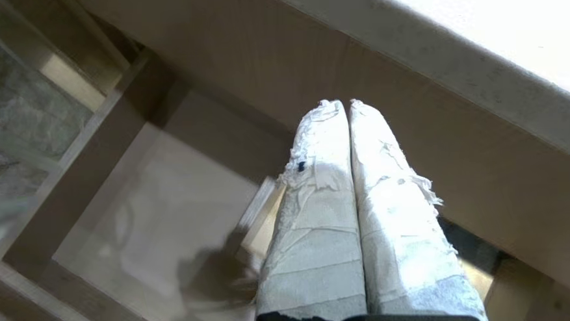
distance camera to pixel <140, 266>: 0.704 m.
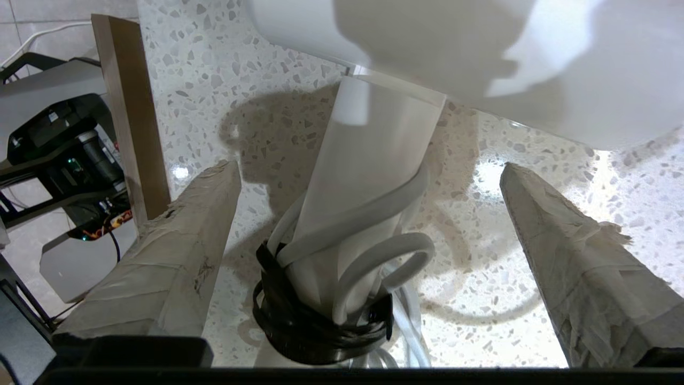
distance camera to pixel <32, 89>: 0.792 m.
